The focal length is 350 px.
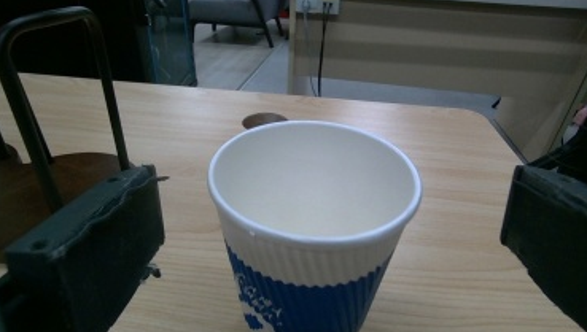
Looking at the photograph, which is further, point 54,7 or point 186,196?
point 54,7

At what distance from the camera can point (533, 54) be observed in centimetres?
131.9

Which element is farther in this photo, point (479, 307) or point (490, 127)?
point (490, 127)

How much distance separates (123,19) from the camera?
132.1 centimetres

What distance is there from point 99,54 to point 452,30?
4.624 feet

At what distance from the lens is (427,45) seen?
1363 millimetres

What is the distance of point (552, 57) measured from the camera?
4.315ft

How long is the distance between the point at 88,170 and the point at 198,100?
0.177 meters

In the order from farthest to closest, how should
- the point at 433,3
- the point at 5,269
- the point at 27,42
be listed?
the point at 433,3, the point at 27,42, the point at 5,269

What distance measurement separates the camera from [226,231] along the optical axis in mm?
118

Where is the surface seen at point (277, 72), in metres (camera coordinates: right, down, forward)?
(-0.117, -0.701, 2.565)

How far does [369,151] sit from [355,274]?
2.34 inches

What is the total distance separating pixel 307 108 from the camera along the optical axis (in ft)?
1.328

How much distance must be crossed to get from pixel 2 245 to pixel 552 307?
12.20 inches

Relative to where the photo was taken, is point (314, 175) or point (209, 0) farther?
point (209, 0)

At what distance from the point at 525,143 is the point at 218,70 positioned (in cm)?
200.9

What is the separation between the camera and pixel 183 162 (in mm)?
300

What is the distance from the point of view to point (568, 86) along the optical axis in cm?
136.4

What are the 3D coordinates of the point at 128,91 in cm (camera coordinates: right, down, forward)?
(-20.7, -9.4, 43.4)

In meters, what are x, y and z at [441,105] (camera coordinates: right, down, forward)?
(0.929, -0.380, 2.132)

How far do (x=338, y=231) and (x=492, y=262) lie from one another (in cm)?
11.0

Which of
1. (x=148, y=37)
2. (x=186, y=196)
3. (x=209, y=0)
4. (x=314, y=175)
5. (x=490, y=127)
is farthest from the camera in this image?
(x=209, y=0)

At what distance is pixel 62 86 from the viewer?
441 mm
